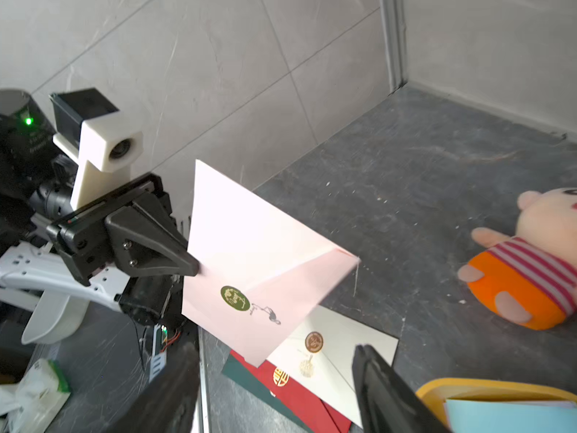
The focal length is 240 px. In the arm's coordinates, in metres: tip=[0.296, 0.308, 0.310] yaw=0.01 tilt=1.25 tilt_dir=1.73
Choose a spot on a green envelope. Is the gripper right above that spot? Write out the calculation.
Green envelope: pixel (235, 371)
Spot straight below the gripper: (381, 430)
Error right in the image ≈ -0.218 m
Error up in the image ≈ 0.076 m
Image right, in the arm's axes = (cos(yaw), sin(yaw)) = (cos(0.01), sin(0.01)) = (1.000, 0.010)
Image up, in the arm's axes = (-sin(yaw), cos(yaw)) = (-0.010, 1.000)
Move = error right × image right + error up × image up = -0.218 × (1.000, 0.010) + 0.076 × (-0.010, 1.000) = (-0.219, 0.074) m
Target = tip + move = (0.296, 0.308) + (-0.219, 0.074) = (0.077, 0.382) m
Distance to move = √((-0.219)² + 0.074²) = 0.231 m
Lined up (within 0.02 m)? 0.231 ≥ 0.02, so no
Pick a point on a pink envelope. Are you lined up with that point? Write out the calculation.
Pink envelope: pixel (272, 268)
Spot straight below the gripper: (381, 430)
Error right in the image ≈ -0.024 m
Error up in the image ≈ 0.064 m
Image right, in the arm's axes = (cos(yaw), sin(yaw)) = (cos(0.01), sin(0.01)) = (1.000, 0.010)
Image up, in the arm's axes = (-sin(yaw), cos(yaw)) = (-0.010, 1.000)
Move = error right × image right + error up × image up = -0.024 × (1.000, 0.010) + 0.064 × (-0.010, 1.000) = (-0.025, 0.064) m
Target = tip + move = (0.296, 0.308) + (-0.025, 0.064) = (0.271, 0.372) m
Distance to move = √((-0.025)² + 0.064²) = 0.069 m
Lined up (within 0.02 m)? 0.069 ≥ 0.02, so no
